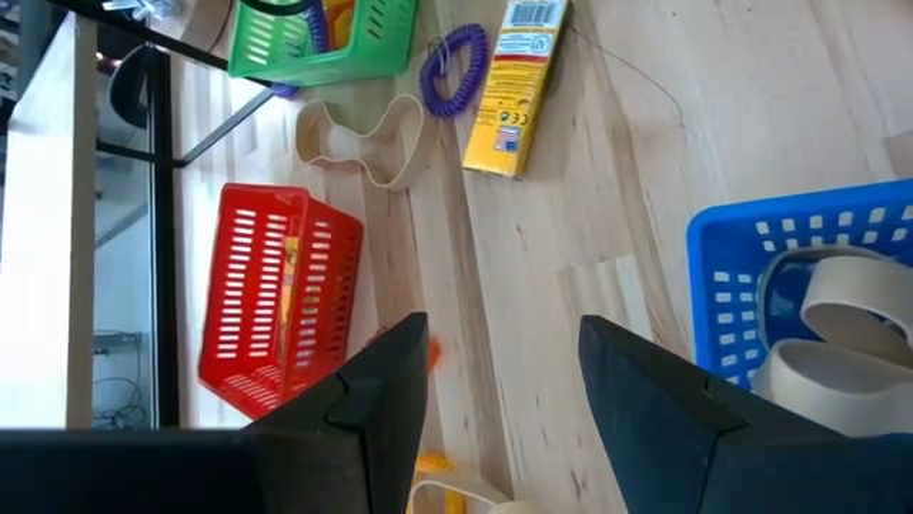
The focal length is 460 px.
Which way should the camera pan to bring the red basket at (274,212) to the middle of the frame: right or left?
Left.
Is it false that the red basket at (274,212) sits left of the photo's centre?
No.
